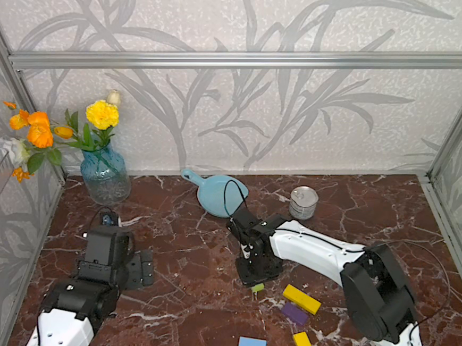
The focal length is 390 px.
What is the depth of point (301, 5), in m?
0.890
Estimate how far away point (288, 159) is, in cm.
124.2
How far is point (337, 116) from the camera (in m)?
1.121
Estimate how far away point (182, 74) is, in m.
1.016
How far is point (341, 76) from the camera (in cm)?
102.7
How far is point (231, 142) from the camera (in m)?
1.192
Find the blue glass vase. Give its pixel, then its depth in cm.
(106, 175), 107.3 cm
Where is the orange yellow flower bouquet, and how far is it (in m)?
(44, 141), 0.809 m
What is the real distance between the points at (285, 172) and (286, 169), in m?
0.014
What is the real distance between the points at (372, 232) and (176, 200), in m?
0.572
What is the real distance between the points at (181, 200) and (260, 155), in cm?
28.6
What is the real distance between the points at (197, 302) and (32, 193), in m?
0.582
